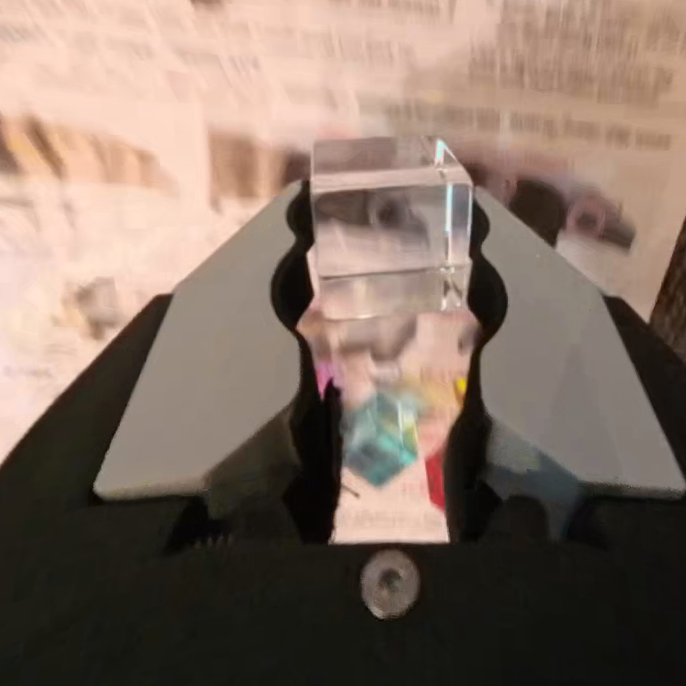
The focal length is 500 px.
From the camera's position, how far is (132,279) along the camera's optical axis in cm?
20.2

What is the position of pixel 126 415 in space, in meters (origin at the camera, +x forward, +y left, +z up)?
(0.078, 0.030, -0.009)

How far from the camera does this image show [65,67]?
159 millimetres

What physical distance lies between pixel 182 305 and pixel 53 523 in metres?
0.039

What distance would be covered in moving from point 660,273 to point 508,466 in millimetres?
166

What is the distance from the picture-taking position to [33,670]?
5.5 cm

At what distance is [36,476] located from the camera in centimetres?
7.3

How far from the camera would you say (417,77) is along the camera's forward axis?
0.154 meters

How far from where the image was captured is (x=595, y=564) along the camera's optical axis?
55 mm

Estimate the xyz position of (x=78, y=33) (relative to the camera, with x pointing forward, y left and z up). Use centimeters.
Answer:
(15.2, 8.4, 10.0)

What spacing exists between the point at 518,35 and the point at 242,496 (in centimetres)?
15.8

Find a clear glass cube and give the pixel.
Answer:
[391, 228]

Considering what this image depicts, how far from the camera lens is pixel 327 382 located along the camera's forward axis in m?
0.225

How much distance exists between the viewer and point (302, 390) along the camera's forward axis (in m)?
0.079
